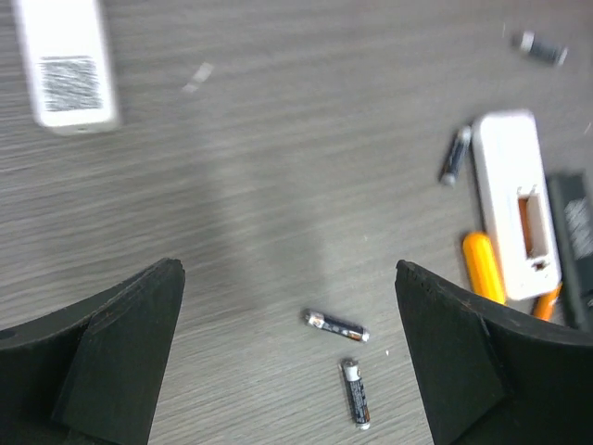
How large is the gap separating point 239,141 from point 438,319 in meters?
0.161

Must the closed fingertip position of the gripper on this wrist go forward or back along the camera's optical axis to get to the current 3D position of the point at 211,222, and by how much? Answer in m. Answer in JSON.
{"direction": "forward", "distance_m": 0.068}

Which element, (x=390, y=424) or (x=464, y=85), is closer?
(x=390, y=424)

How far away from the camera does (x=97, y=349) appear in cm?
8.4

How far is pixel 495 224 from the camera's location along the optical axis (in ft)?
0.822

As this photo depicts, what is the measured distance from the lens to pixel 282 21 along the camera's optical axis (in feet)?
0.765

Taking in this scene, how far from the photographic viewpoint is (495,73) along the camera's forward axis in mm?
273

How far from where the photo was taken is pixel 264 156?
0.227 meters

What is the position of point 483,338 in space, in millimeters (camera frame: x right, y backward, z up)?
(42, -82, -26)

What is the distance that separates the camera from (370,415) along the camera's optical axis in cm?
23.7

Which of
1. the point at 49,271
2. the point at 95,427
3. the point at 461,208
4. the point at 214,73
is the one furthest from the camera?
the point at 461,208

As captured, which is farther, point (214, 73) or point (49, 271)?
point (214, 73)

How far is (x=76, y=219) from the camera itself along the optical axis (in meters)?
0.199

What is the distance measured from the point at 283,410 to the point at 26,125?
8.65 inches

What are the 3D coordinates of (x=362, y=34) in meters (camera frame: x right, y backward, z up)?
(0.045, -0.247, 0.130)

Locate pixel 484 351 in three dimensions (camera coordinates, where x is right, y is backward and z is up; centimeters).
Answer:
(4.2, -8.1, -2.9)

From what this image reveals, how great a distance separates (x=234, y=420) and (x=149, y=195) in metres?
0.142

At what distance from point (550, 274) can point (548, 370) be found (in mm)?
237

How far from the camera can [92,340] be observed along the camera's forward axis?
81 millimetres

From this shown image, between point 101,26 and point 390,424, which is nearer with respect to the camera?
point 101,26

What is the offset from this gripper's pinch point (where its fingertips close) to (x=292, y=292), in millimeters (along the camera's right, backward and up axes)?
(0, -78, -24)

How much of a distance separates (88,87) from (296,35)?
129 millimetres

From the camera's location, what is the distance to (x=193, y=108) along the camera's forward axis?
0.217 metres

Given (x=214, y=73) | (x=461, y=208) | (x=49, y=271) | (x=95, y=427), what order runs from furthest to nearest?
(x=461, y=208)
(x=214, y=73)
(x=49, y=271)
(x=95, y=427)

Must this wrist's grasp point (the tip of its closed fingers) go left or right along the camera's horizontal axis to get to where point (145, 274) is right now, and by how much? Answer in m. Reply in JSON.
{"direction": "left", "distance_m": 0.047}

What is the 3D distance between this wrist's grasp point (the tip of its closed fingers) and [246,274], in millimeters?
78
